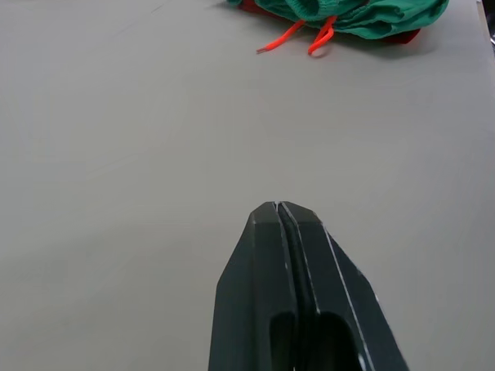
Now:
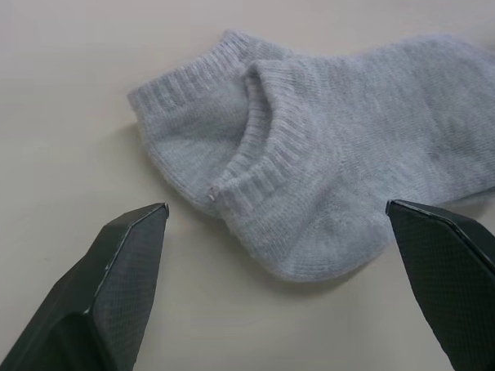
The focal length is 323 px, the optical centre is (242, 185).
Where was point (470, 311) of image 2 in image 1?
on the gripper
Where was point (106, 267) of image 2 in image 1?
on the gripper
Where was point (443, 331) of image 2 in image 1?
on the gripper
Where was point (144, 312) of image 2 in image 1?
on the gripper
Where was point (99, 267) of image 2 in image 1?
on the gripper
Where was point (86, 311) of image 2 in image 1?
on the gripper
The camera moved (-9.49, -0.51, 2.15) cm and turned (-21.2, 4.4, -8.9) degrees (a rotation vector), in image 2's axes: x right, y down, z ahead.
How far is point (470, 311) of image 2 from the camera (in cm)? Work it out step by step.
In image 1: it moves with the camera, so can't triangulate
Depth: about 6.4 cm
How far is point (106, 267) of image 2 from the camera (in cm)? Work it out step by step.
In image 1: it moves with the camera, so can't triangulate
Depth: about 6.2 cm
